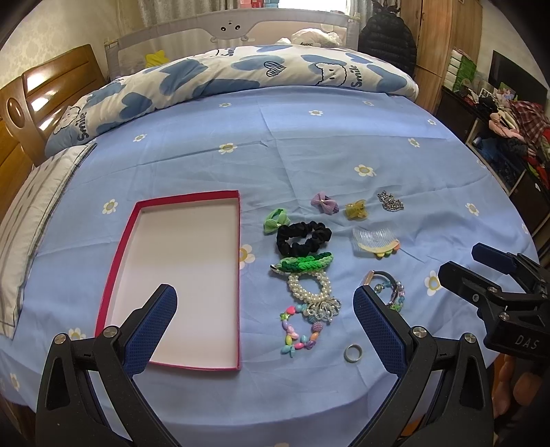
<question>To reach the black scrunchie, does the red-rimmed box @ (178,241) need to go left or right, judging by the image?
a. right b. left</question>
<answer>a</answer>
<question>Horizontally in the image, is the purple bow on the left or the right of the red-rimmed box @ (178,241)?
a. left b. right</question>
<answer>b</answer>
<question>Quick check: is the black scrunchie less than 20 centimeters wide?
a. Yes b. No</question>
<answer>a</answer>
